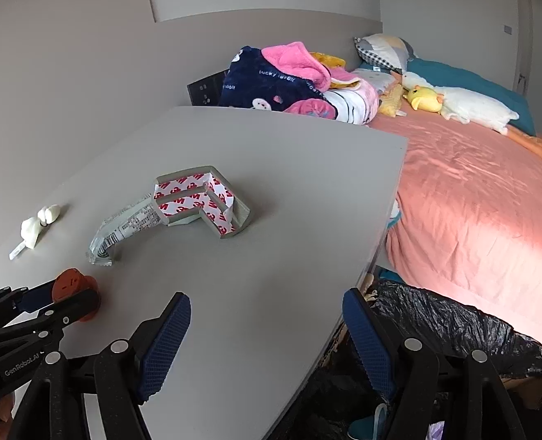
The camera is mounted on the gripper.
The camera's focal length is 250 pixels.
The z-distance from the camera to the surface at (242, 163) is 28.4 cm.
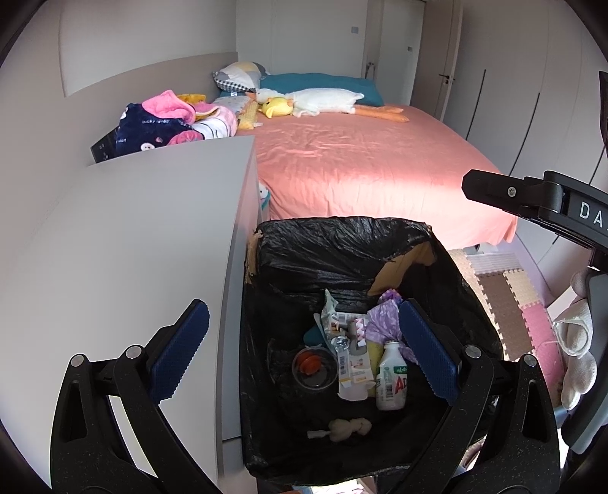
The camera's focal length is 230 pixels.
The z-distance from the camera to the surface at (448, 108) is 206.6 cm.
